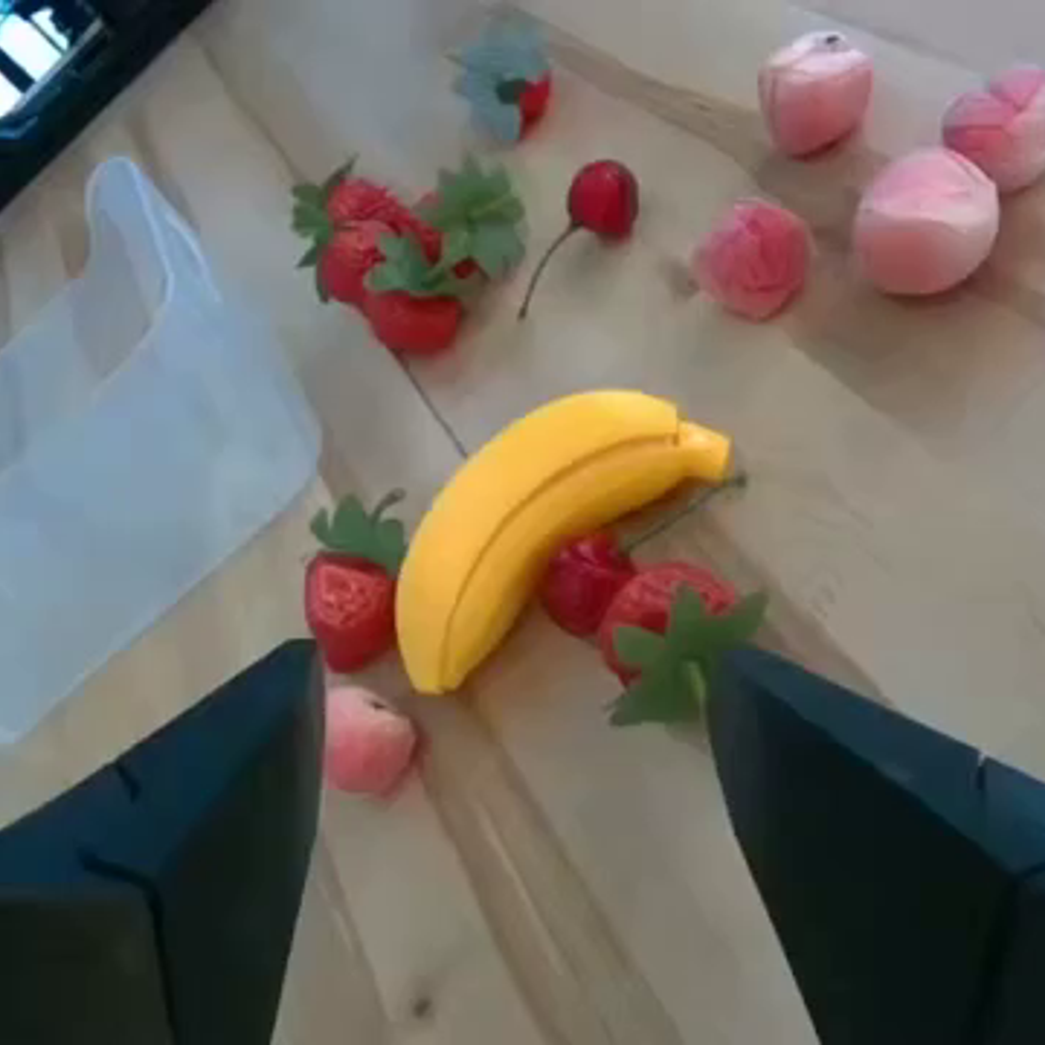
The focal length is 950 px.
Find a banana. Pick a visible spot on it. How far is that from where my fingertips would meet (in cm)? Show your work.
Where the fingertips would meet: pixel (547, 681), depth ≈ 10.9 cm
Banana: pixel (593, 454), depth ≈ 22.8 cm
Forward = object depth - fingertip depth = 22.8 - 10.9 = 11.9 cm
Right of the fingertips ≈ 2.3 cm
Down from the fingertips ≈ -3.4 cm
Straight-line distance = sqrt(forward^2 + right^2 + down^2) = sqrt(11.9^2 + 2.3^2 + (-3.4)^2) = 12.6 cm
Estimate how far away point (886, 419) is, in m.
0.219
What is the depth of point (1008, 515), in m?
0.194
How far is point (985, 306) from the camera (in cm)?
21.9
